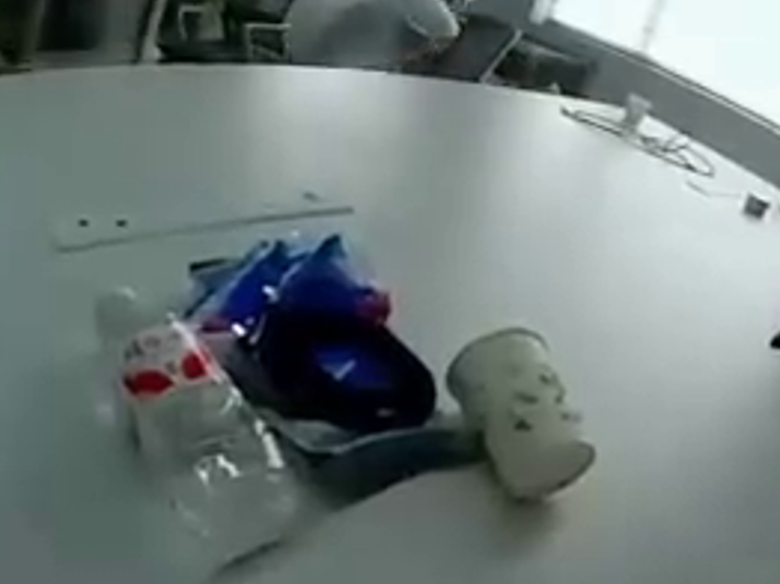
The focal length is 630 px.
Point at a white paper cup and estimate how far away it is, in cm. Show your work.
Position in the image: (504, 382)
Edge pixels: (482, 337), (558, 489)
Apparent size = sqrt((558 - 482)^2 + (489 - 337)^2) = 170 px
Physical size ≈ 9.6 cm
Depth = focal length * physical size / apparent size = 630 * 9.6 / 170 = 35.6 cm
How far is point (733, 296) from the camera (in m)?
0.75
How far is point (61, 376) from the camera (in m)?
0.32
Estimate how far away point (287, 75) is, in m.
1.02
